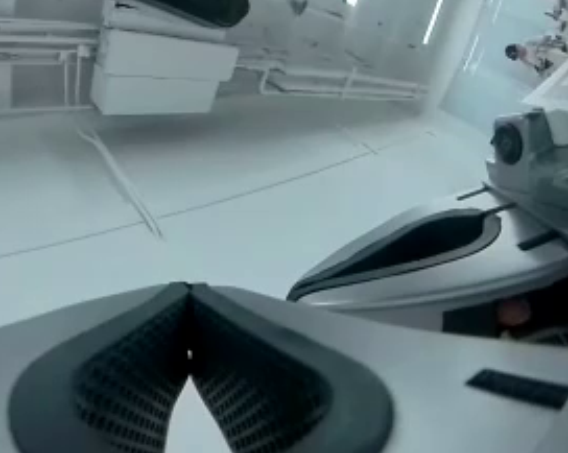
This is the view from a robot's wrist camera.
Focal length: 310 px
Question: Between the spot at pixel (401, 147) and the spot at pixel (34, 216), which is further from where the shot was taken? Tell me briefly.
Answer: I think the spot at pixel (401, 147).

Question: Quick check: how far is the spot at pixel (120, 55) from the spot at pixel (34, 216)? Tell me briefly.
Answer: My estimate is 0.94 m.

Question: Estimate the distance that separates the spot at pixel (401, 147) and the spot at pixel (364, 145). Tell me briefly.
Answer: Around 0.63 m.

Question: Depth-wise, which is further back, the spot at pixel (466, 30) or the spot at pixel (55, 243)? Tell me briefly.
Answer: Probably the spot at pixel (466, 30).

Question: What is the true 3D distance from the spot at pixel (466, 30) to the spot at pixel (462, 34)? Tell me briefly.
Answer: Just about 0.10 m.

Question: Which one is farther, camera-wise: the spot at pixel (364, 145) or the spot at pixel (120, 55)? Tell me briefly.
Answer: Farther: the spot at pixel (364, 145)

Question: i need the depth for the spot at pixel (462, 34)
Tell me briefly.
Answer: About 4.42 m.

